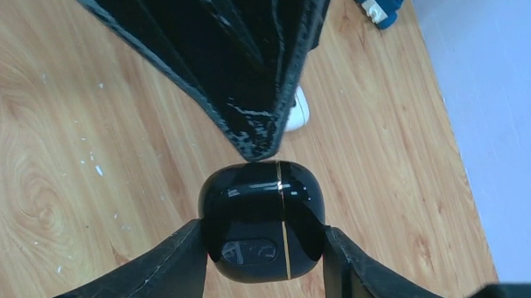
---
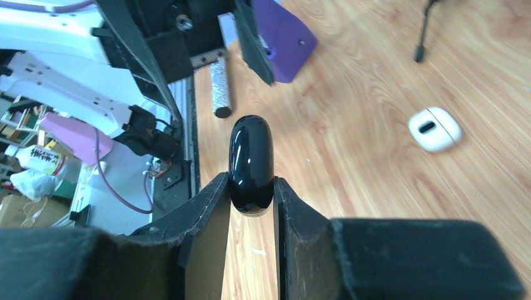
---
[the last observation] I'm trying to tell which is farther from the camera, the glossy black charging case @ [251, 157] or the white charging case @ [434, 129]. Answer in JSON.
{"value": "white charging case"}

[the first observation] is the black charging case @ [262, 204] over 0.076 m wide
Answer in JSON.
{"value": false}

